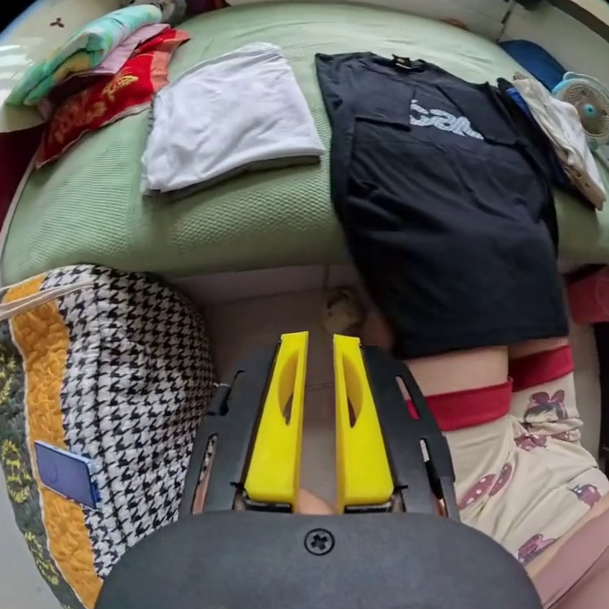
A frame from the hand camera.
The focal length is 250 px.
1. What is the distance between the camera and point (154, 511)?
I'd say 286 millimetres.
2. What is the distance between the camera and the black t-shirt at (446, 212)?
I'd say 342 millimetres.
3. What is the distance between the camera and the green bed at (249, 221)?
I'd say 374 millimetres.
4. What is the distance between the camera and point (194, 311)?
I'd say 631 millimetres.
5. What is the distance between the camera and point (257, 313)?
I'd say 739 millimetres.
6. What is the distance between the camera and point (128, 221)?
I'd say 355 millimetres.
